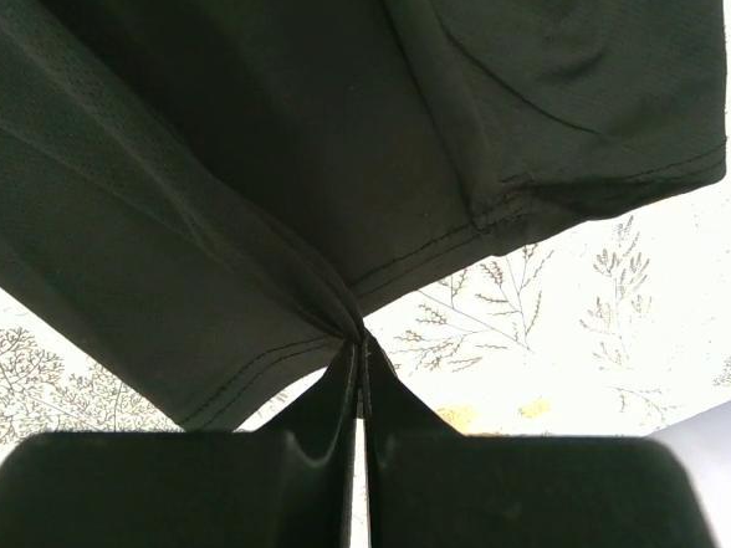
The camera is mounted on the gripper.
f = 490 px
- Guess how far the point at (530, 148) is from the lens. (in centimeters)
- 17 cm
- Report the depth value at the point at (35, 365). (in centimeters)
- 19 cm
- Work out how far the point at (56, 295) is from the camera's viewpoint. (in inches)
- 7 in
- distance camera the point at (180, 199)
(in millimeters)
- 154 mm
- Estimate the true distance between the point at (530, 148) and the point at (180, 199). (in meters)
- 0.12 m
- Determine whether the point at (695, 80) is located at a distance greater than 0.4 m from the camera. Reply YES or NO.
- NO
